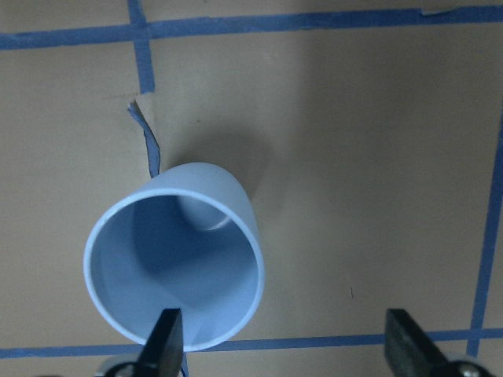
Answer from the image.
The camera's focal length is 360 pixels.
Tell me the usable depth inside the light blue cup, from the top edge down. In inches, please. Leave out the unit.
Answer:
4
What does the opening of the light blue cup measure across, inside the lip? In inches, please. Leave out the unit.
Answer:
3
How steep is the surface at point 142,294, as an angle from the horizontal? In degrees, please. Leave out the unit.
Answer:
90
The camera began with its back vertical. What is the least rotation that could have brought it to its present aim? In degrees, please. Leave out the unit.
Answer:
73
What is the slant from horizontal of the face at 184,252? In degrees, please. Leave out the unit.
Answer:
78
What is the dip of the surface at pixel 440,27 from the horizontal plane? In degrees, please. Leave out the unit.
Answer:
0
